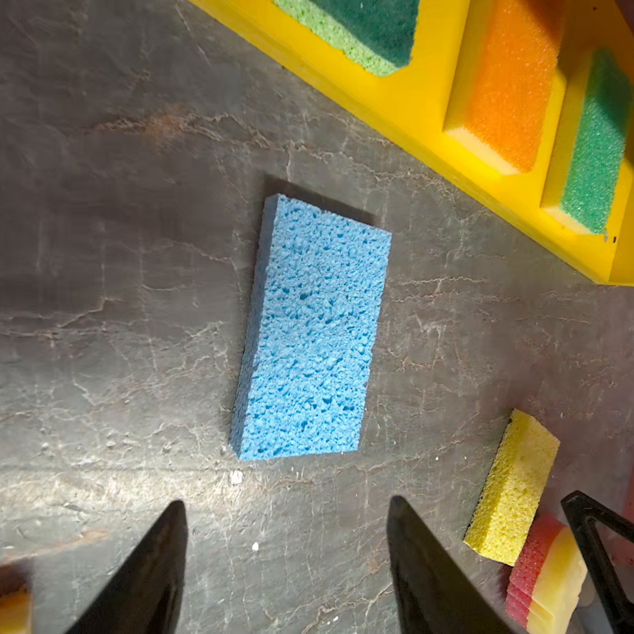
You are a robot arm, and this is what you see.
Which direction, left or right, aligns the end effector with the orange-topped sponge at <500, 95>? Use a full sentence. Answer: Horizontally, the orange-topped sponge at <500, 95> is offset from the gripper to the right.
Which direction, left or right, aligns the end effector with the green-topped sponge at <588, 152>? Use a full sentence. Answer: Horizontally, the green-topped sponge at <588, 152> is offset from the gripper to the right.
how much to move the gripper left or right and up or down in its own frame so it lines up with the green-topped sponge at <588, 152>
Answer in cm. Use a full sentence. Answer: The alignment correction needed for the green-topped sponge at <588, 152> in the gripper frame is 23.4 cm to the right and 6.9 cm up.
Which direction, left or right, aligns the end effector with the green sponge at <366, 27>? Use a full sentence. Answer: Horizontally, the green sponge at <366, 27> is offset from the gripper to the right.
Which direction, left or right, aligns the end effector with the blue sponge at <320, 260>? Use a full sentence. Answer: Horizontally, the blue sponge at <320, 260> is offset from the gripper to the right.
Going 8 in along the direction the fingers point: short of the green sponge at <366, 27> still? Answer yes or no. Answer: no
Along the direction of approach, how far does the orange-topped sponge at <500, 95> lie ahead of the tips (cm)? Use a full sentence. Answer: Measured along the approach axis, the fingertips are short of the orange-topped sponge at <500, 95> by 17.9 cm.
